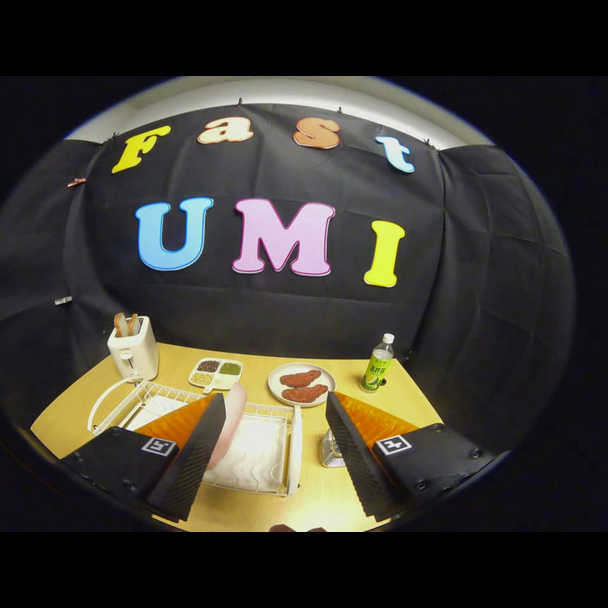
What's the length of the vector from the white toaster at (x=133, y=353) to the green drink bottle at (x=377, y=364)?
0.670 metres
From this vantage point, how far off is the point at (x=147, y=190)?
0.494 metres
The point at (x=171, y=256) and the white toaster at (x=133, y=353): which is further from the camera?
The point at (x=171, y=256)
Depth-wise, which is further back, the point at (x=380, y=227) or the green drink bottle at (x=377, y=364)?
The point at (x=380, y=227)
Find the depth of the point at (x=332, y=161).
0.608 metres
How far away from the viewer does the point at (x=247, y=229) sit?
0.640 metres
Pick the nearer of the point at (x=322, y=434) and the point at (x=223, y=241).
The point at (x=322, y=434)
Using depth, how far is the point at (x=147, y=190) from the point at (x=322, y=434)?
1.062 metres
